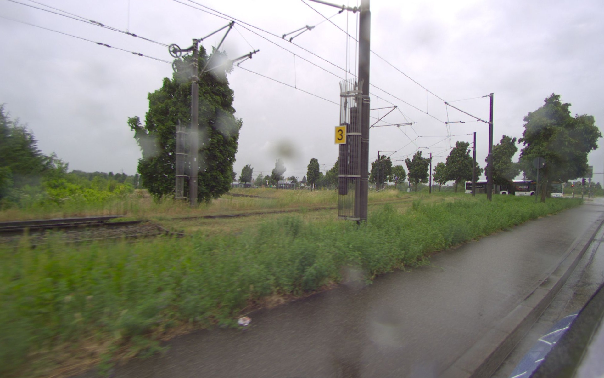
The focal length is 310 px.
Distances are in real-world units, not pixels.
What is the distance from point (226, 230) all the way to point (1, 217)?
7.77 metres

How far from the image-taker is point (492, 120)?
20.2 metres

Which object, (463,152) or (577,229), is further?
(463,152)

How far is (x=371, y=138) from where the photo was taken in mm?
7185

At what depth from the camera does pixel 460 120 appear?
21.4 meters

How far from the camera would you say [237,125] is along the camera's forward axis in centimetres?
2060

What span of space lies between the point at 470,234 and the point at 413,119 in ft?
56.3

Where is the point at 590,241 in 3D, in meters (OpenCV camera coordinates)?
(7.55, 1.39, 8.07)

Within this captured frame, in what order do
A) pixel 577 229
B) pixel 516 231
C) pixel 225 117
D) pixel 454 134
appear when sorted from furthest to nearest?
pixel 454 134 > pixel 225 117 > pixel 577 229 > pixel 516 231

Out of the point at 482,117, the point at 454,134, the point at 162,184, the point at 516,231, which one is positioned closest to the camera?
the point at 516,231

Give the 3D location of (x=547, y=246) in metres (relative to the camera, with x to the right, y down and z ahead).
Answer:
(5.84, 1.36, 7.31)

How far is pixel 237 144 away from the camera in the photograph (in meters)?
20.7

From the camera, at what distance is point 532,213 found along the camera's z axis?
12412 millimetres

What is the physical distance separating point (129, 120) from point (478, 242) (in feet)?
58.1

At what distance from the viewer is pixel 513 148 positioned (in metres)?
47.8

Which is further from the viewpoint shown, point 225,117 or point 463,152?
point 463,152

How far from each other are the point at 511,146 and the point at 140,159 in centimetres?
5089

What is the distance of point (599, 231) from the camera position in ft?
34.0

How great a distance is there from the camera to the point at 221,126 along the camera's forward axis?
18.5 metres

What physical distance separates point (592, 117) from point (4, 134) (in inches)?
1546

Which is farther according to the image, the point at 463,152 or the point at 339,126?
the point at 463,152

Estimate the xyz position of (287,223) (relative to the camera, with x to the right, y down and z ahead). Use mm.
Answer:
(-298, 1034, 8928)

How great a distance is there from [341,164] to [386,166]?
1475 centimetres
